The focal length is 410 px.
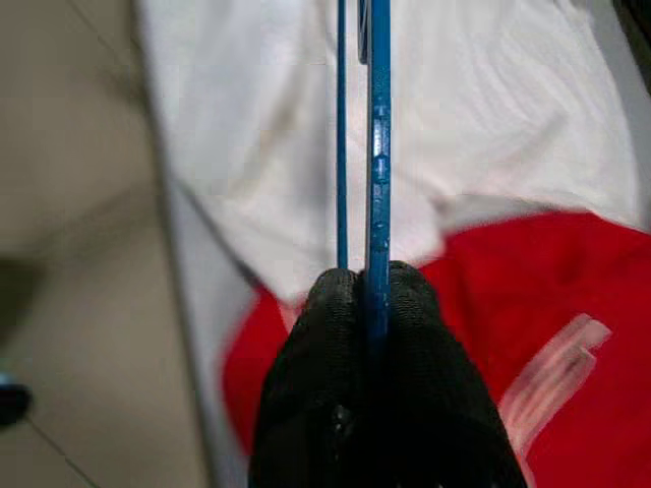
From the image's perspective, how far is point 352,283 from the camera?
8.4cm

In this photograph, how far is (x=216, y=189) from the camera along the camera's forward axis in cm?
18.0

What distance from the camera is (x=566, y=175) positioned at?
373 millimetres

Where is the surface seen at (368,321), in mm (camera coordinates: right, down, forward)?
(7, 14, 71)

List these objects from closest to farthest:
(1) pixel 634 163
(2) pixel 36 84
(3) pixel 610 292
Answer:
(3) pixel 610 292 < (1) pixel 634 163 < (2) pixel 36 84

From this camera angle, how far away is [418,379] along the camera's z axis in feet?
0.201

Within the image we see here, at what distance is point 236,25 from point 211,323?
14.9 cm

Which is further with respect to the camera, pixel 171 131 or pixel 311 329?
pixel 171 131

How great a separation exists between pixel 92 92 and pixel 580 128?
985mm

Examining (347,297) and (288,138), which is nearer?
(347,297)

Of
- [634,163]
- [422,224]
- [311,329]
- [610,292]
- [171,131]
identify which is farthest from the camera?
[634,163]

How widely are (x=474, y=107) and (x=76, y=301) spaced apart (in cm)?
86.0

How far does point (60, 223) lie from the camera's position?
857 millimetres

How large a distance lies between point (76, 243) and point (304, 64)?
83.1cm

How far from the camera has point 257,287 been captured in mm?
182

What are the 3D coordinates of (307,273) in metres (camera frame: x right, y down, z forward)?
(-0.010, 0.015, 0.187)

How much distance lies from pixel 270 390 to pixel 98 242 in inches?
37.41

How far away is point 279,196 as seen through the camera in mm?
191

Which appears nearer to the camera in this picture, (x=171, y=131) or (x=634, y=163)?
(x=171, y=131)

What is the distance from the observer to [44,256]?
83.6 centimetres

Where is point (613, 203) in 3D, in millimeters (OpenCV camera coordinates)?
(286, -37, 414)

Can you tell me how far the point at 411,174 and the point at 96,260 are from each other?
0.835m

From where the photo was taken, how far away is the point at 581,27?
19.99 inches
